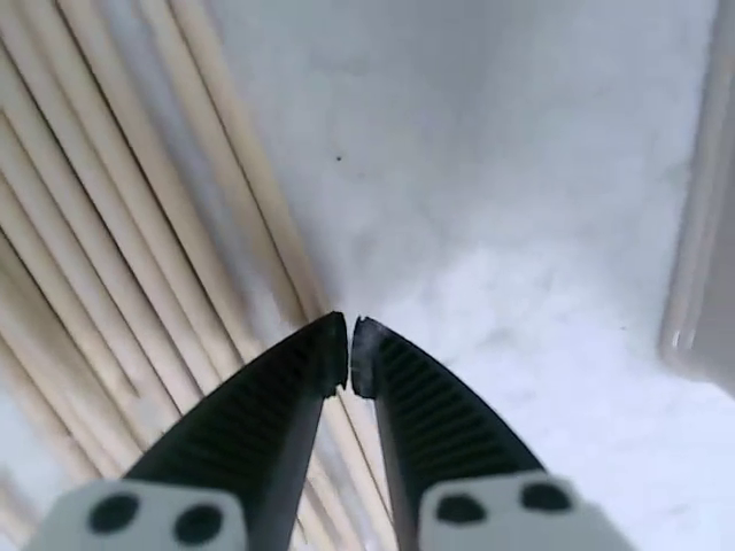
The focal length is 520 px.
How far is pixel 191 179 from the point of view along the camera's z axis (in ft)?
0.40

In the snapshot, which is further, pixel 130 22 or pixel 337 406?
pixel 337 406

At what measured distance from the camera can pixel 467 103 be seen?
132 mm

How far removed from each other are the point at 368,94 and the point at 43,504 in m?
0.14

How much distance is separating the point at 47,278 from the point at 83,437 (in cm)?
4.6

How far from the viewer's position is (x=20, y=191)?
11.6 centimetres

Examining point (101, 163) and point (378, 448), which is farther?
point (378, 448)

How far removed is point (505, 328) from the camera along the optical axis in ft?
0.51

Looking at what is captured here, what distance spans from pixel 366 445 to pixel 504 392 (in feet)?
0.15

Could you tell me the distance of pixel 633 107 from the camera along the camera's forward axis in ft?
0.46

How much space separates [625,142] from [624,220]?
0.02 meters

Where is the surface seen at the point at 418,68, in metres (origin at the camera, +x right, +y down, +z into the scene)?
(0.014, -0.049, 0.127)

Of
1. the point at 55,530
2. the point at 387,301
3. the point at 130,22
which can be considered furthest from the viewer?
the point at 387,301

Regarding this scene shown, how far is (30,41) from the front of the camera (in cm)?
10.7

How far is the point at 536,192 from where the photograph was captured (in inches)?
5.62

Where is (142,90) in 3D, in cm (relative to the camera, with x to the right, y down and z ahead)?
(-4.8, -3.9, 11.5)

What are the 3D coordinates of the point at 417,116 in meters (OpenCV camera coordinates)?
(0.014, -0.038, 0.131)

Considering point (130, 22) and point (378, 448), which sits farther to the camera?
point (378, 448)

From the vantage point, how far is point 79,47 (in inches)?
4.31

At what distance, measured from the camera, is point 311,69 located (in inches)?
4.78

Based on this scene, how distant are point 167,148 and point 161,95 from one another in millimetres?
11

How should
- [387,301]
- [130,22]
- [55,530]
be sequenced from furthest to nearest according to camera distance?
[387,301]
[130,22]
[55,530]
